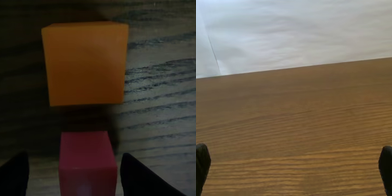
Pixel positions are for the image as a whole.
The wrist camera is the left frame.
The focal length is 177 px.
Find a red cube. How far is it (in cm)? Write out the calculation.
Pixel: (87, 162)
Edges: (59, 163), (116, 163)
Apparent size = 116 - 59 = 57 px
Physical size ≈ 2.5 cm
Depth = focal length × physical size / apparent size = 177 × 2.5 / 57 = 7.8 cm
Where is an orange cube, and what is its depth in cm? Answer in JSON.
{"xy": [84, 62], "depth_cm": 5.6}
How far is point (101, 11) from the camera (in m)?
0.074
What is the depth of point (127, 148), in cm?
10.4
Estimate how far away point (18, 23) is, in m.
0.075
